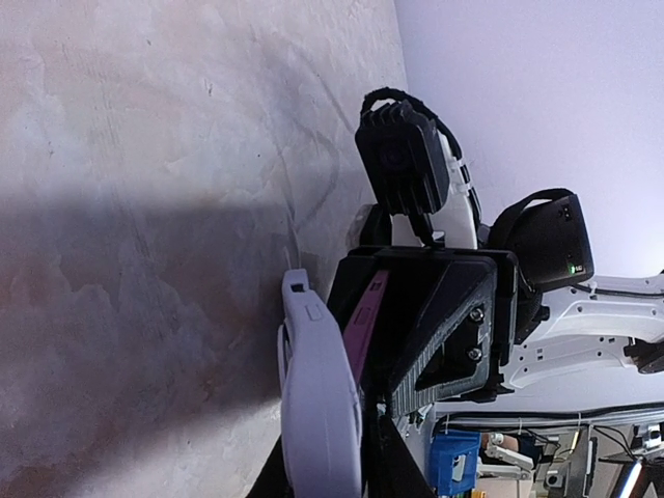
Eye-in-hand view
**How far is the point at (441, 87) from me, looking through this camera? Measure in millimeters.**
662 mm

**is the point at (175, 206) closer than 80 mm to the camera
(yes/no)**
no

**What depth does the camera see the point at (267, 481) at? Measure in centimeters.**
6 cm

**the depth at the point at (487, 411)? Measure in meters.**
0.75 m

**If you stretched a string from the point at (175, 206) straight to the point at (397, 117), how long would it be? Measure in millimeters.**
99 mm

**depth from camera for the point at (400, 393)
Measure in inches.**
5 in

